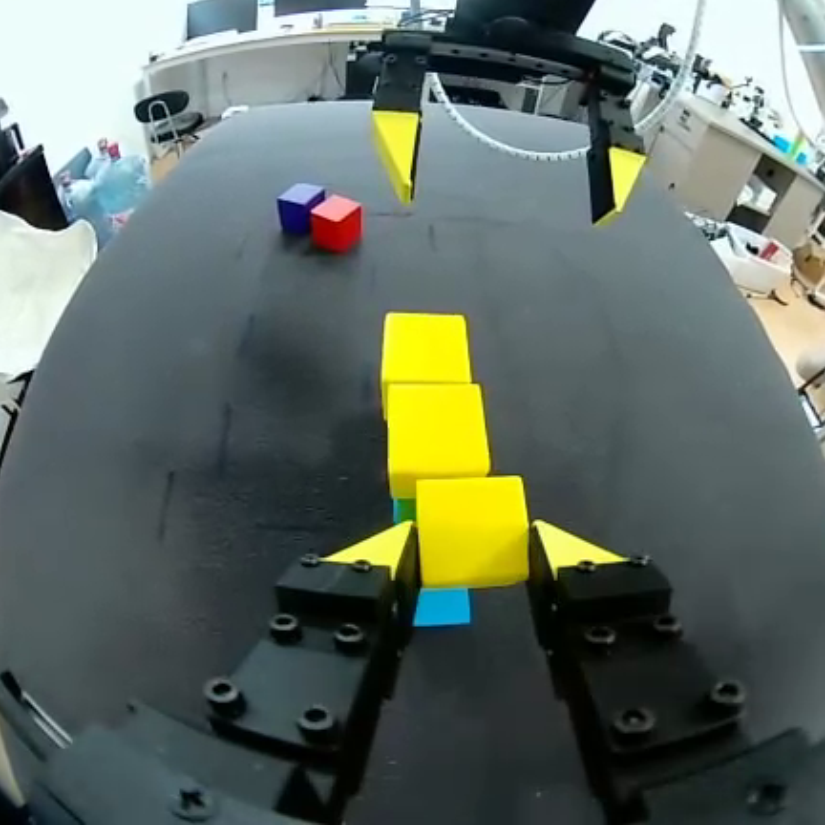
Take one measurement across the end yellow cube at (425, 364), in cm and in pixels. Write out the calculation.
Physical span ≈ 3.0 cm
Opposite edges: (382, 364), (468, 364)
Apparent span = 468 - 382 = 86 px
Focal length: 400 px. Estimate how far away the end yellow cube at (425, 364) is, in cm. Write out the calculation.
Depth = focal length * physical span / apparent span = 400 * 3.0 / 86 = 14.0 cm
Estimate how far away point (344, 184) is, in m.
0.361
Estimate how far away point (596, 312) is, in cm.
30.3
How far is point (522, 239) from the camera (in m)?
0.343
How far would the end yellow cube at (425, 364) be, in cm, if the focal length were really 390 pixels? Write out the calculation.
Depth = focal length * physical span / apparent span = 390 * 3.0 / 86 = 13.6 cm
